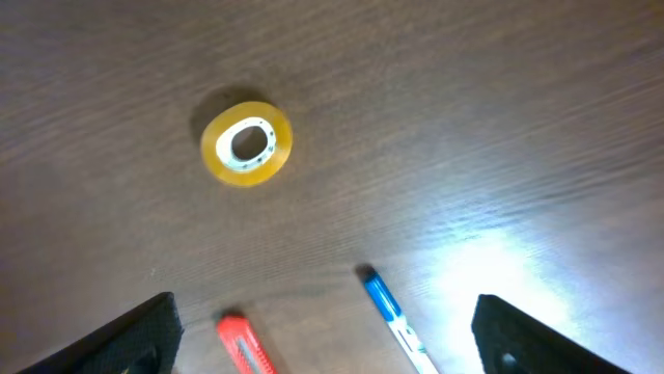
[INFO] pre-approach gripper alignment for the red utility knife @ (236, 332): left: 73 mm; down: 142 mm
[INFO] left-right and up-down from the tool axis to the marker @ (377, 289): right: 35 mm; down: 105 mm
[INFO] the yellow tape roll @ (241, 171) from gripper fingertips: 144 mm
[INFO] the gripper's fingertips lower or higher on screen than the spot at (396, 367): higher
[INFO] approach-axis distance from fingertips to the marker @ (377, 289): 127 mm
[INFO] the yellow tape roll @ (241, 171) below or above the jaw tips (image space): above
